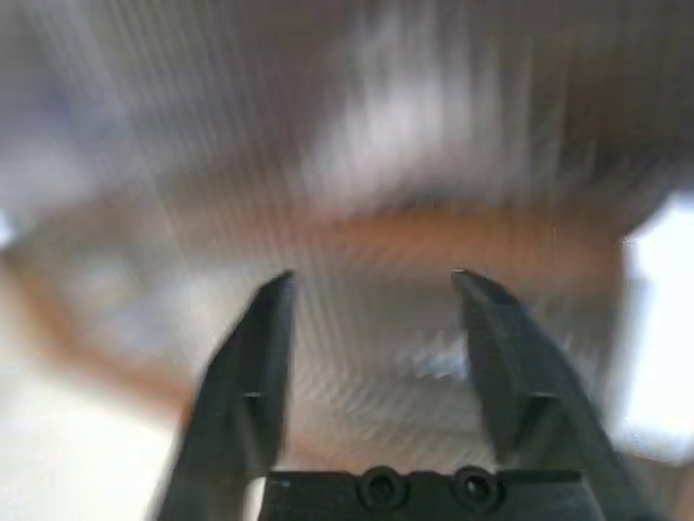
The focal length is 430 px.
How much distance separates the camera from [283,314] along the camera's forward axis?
0.090m

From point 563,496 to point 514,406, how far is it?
0.062 ft

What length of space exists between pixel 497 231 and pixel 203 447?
0.439ft

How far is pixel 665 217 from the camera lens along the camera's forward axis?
0.127 m

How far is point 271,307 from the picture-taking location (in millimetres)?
91

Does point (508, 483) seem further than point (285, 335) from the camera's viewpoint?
No

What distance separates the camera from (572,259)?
0.484 feet

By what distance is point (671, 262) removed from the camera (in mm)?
129

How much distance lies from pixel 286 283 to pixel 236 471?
44 millimetres

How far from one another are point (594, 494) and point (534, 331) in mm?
36

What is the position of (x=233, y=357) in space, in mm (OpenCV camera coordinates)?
(-20, 18, 78)

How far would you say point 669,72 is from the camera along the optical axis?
118 mm

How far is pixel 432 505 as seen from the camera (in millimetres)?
61

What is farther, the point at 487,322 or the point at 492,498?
the point at 487,322

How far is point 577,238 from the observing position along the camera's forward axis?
0.475ft

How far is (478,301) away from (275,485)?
0.056 m

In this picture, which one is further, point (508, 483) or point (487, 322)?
point (487, 322)

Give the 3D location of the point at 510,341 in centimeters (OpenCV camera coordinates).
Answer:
(3.2, 1.5, 8.0)

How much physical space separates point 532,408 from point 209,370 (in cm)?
5.6

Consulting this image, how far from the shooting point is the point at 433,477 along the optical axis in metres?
0.062

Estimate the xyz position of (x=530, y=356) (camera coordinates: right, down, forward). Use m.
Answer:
(0.034, 0.018, 0.076)
